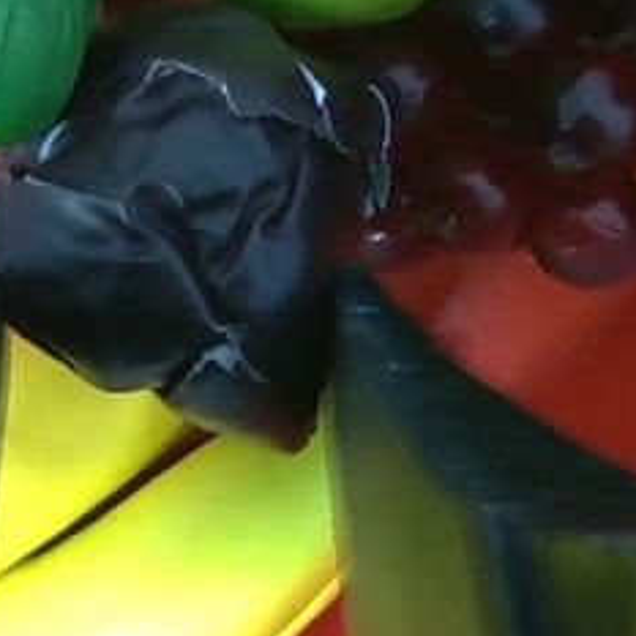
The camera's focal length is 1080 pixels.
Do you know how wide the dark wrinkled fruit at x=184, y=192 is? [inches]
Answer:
~1.7 inches
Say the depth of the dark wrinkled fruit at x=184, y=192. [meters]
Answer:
~0.123 meters
